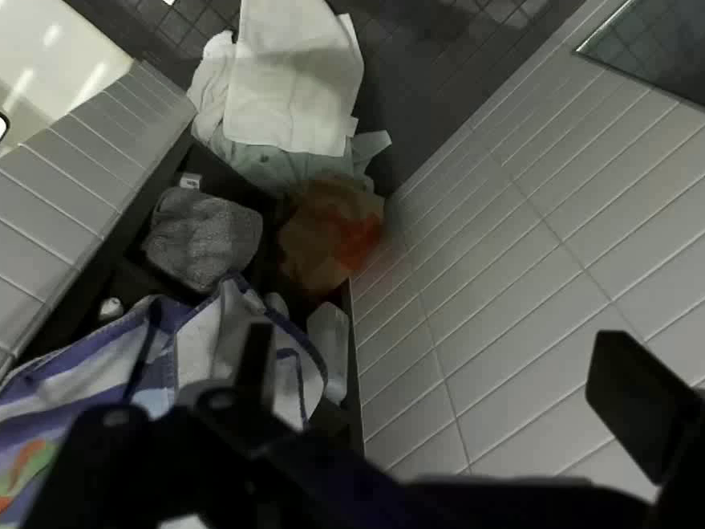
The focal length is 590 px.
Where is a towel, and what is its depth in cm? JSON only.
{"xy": [297, 71], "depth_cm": 129.1}
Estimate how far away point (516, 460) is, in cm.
65.5
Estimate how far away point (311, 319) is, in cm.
112.3
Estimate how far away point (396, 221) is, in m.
1.42
